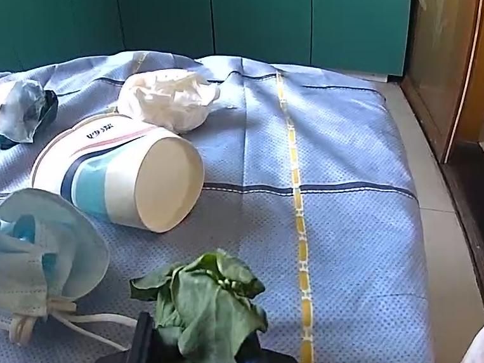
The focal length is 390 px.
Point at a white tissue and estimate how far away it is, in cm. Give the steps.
Position in the image: (172, 99)
Edge pixels: (125, 82), (209, 110)
Size in pixels = √((209 − 125)² + (110 − 82)²) = 89 px
Physical size ≈ 6.7 cm
Distance = focal length × physical size ÷ size in pixels = 390 × 6.7 ÷ 89 = 29.4 cm
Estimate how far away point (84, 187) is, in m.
0.20
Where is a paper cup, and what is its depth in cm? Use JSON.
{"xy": [124, 170], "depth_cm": 19.0}
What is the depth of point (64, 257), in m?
0.16
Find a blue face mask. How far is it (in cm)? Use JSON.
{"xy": [39, 253], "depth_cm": 15.4}
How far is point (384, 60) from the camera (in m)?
1.45
